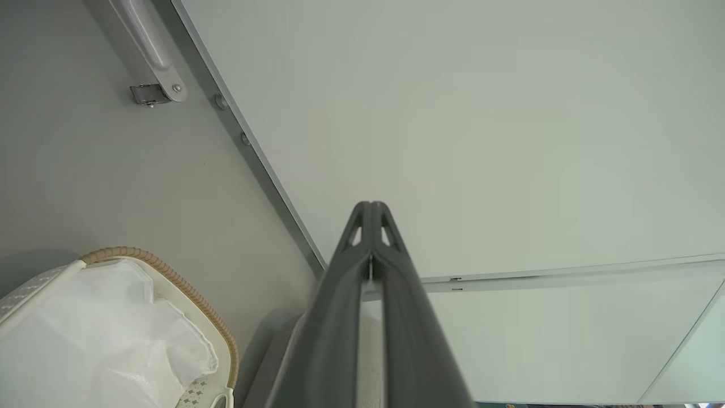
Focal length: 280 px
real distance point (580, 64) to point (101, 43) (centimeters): 80
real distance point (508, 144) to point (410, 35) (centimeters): 29
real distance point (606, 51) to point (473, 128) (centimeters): 24
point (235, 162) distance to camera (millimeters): 686
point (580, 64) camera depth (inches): 18
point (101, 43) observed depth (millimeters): 431
